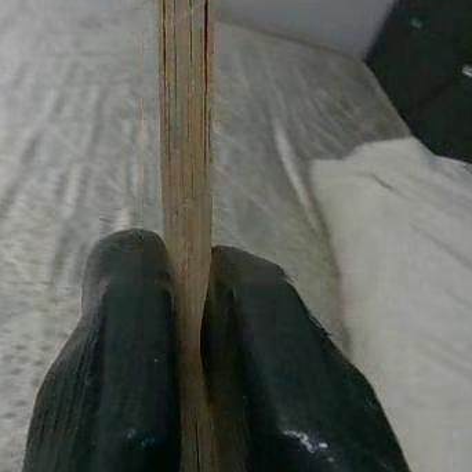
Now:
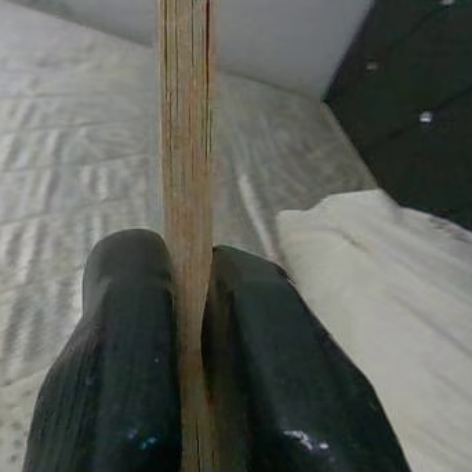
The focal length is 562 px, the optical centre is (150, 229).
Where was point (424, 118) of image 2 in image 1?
[466, 73]
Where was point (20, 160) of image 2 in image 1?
[64, 112]
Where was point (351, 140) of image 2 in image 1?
[391, 98]
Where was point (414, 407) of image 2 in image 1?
[434, 326]
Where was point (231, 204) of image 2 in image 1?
[266, 156]
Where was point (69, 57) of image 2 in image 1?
[111, 19]
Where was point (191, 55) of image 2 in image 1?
moved
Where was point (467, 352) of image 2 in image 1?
out of view
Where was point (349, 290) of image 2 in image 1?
[378, 227]
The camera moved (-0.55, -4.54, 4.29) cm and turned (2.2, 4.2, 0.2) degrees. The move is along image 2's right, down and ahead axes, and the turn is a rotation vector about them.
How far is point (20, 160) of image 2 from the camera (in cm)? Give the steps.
Same point in image 1: (64, 112)
Lens distortion: small
With the camera's turn undone = (64, 112) rotated by (-2.2, -4.2, -0.2) degrees = (22, 133)
Shift in y = 133 − 160 = -27 px
Pixels from centre = 133 − 229 = -96 px
Depth = (focal length × move down − pixels from centre × move ahead) / shift = (562 × (-4.54) − (-96) × 4.29) / (-27) = (-2551.48 − (-411.84)) / (-27) = -2139.64 / (-27) = 79.2 cm
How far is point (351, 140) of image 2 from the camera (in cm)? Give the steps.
Same point in image 1: (391, 98)
Lens distortion: small
With the camera's turn undone = (391, 98) rotated by (-2.2, -4.2, -0.2) degrees = (342, 123)
Shift in y = 123 − 140 = -17 px
Pixels from centre = 123 − 229 = -106 px
Depth = (focal length × move down − pixels from centre × move ahead) / shift = (562 × (-4.54) − (-106) × 4.29) / (-17) = (-2551.48 − (-454.74)) / (-17) = -2096.74 / (-17) = 123.3 cm
